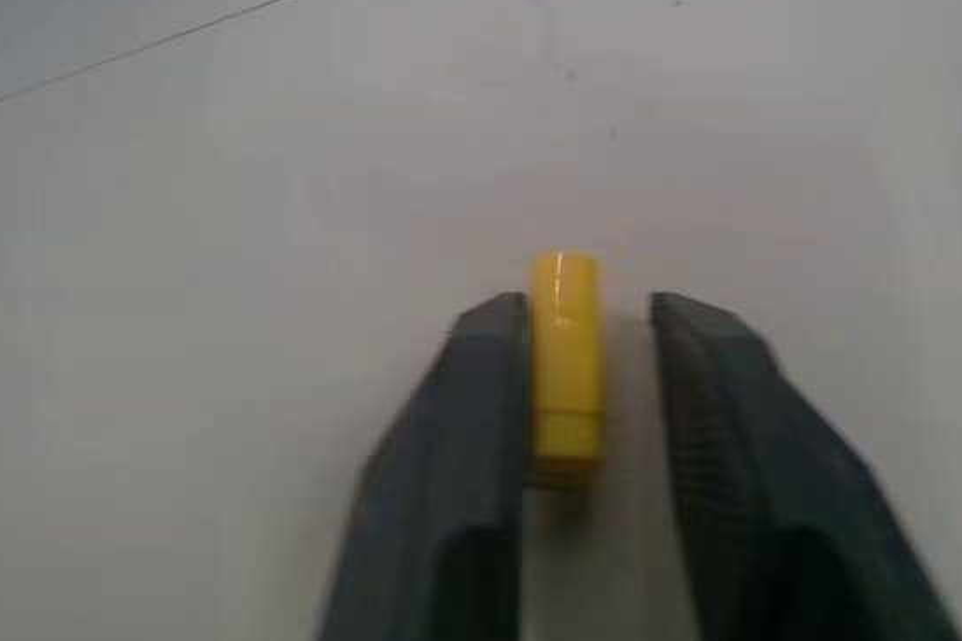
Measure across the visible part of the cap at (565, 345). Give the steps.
Actual span: about 3.2 cm
Opposite edges: (563, 252), (569, 485)
Span in the image = sqrt((569 - 563)^2 + (485 - 252)^2) = 233 px
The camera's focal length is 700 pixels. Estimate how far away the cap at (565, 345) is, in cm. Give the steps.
Depth = focal length * actual span / span in the image = 700 * 3.2 / 233 = 9.6 cm
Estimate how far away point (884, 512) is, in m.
0.068
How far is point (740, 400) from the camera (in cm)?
7.5
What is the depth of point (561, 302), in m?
0.093
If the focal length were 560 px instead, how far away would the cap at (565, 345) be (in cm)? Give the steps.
Depth = focal length * actual span / span in the image = 560 * 3.2 / 233 = 7.7 cm
